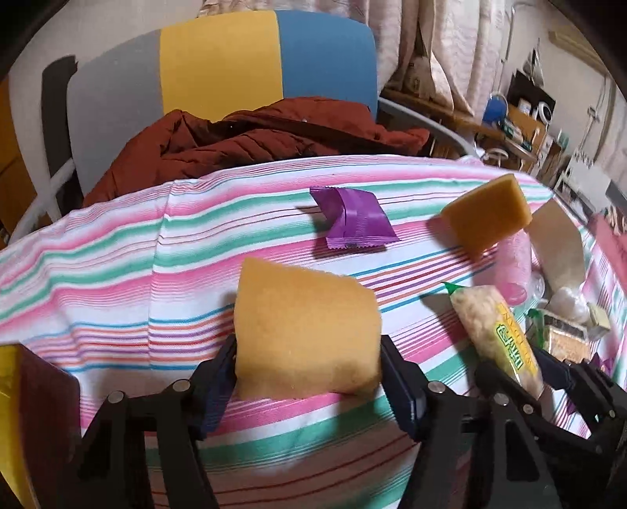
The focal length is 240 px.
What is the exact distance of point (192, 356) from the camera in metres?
0.116

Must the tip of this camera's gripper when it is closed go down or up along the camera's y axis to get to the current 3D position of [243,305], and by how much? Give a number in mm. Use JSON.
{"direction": "up", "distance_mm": 22}

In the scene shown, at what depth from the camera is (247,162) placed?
32.1cm

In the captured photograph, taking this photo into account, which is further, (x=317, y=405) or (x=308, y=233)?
(x=308, y=233)

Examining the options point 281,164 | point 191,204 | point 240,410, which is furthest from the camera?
point 281,164

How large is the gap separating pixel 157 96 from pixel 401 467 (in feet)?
2.856

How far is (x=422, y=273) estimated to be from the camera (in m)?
0.163

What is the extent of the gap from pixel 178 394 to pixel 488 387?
0.501 ft

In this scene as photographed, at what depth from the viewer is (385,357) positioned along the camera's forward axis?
0.094m

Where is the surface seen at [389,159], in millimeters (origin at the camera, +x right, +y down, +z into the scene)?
(110, -155, 289)

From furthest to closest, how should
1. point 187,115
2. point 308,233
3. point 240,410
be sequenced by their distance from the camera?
1. point 187,115
2. point 308,233
3. point 240,410

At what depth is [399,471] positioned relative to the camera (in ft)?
0.262

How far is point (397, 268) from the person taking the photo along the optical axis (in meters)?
0.163

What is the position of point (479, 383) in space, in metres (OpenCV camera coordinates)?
(0.102, 0.066, 0.105)

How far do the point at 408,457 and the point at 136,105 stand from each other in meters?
0.891

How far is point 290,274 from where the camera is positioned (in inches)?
4.35

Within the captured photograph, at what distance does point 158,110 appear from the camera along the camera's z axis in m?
0.487

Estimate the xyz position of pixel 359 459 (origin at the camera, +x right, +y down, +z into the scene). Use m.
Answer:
(0.024, 0.086, 0.085)

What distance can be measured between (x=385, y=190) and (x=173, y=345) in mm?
232

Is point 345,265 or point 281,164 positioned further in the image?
point 281,164

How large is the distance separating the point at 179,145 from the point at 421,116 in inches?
28.10

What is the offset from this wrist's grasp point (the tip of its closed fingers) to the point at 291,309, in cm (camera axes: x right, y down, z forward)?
(-0.7, -2.0, -3.3)

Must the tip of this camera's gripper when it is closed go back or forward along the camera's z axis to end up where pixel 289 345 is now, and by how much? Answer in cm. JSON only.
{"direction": "back", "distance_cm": 4.2}

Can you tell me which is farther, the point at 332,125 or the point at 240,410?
the point at 332,125

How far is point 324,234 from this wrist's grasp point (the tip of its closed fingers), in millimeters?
81

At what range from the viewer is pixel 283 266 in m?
0.114

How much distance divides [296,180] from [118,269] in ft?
0.596
